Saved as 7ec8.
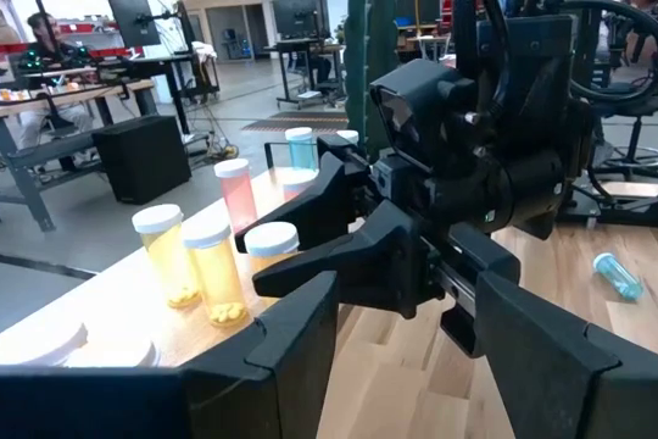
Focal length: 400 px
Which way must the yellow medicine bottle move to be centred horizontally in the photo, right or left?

Right

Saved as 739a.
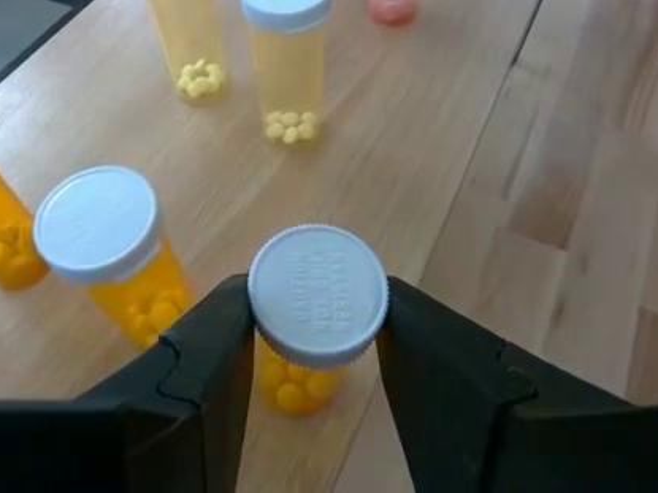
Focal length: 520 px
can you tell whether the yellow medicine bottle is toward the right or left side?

Left

